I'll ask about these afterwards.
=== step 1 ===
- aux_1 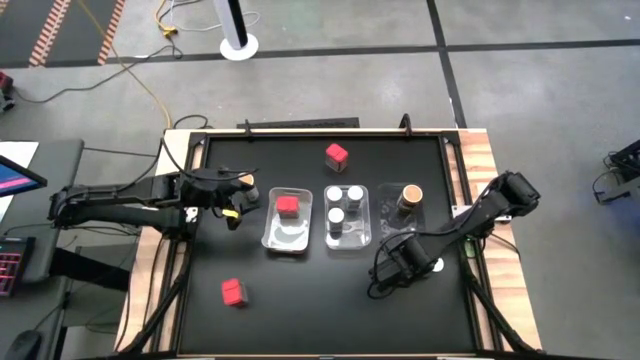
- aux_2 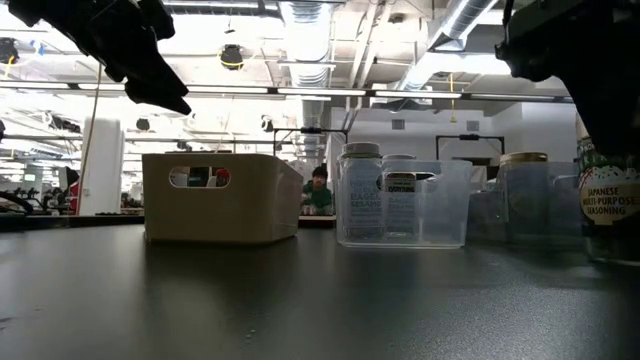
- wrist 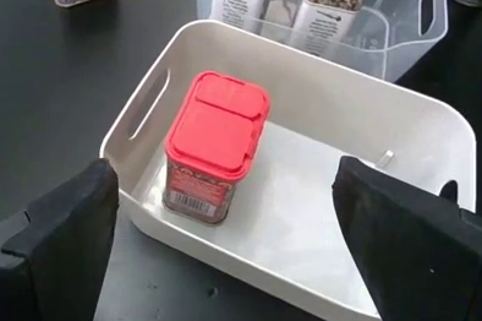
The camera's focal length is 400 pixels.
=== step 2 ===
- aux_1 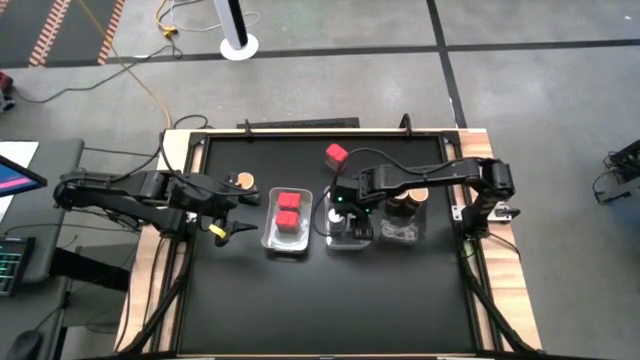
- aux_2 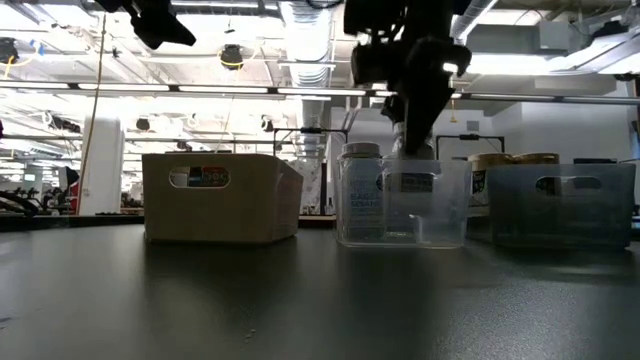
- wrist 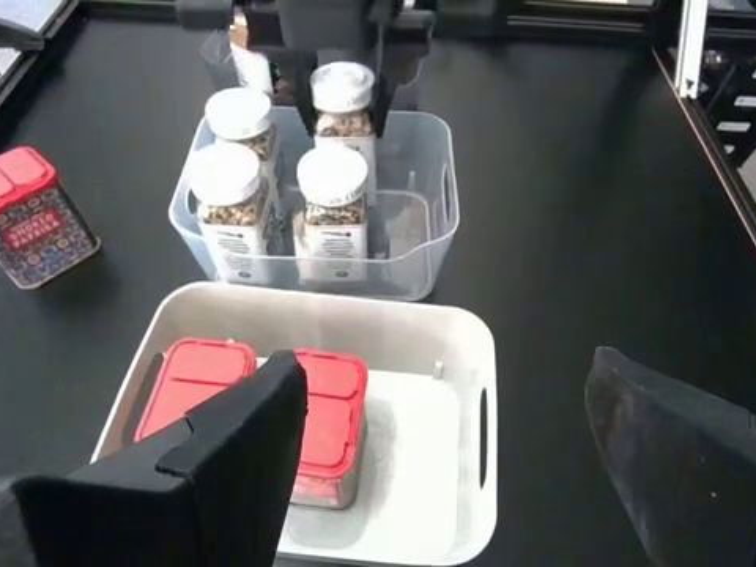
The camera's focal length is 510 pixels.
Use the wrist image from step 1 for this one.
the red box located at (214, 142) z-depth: 216 millimeters
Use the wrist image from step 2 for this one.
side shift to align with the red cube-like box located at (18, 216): 274 millimeters to the left
